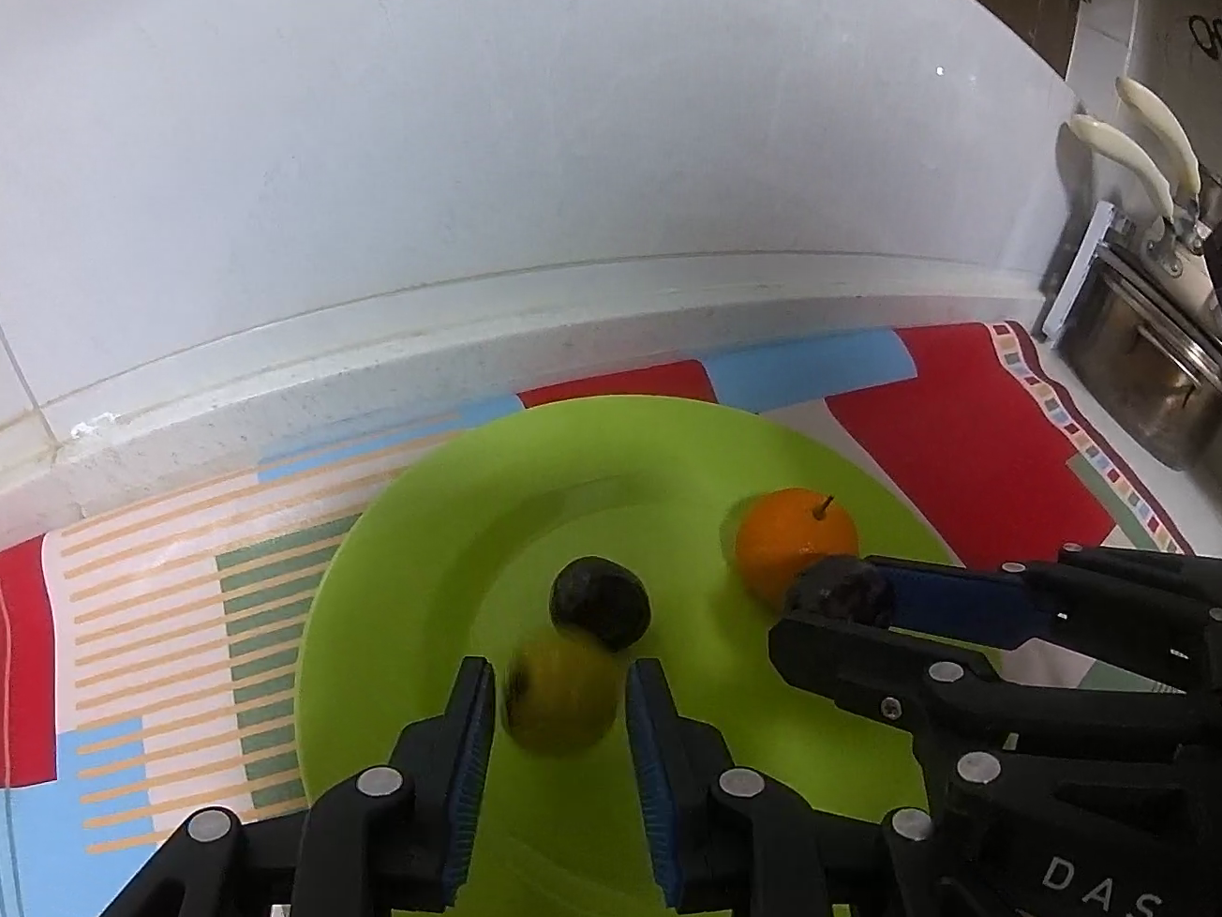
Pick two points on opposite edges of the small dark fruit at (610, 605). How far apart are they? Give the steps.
Actual size ≈ 2.9 cm
Edges: (556, 578), (649, 625)
Apparent size = √((649 − 556)² + (625 − 578)²) = 104 px
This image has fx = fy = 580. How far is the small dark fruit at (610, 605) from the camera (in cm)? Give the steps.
Distance = focal length × actual size / apparent size = 580 × 2.9 / 104 = 16.2 cm
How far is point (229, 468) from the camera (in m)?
0.190
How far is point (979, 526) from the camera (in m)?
0.221
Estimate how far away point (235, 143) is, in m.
0.125
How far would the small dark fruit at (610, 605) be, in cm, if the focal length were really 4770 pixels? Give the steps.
Distance = focal length × actual size / apparent size = 4770 × 2.9 / 104 = 133.0 cm
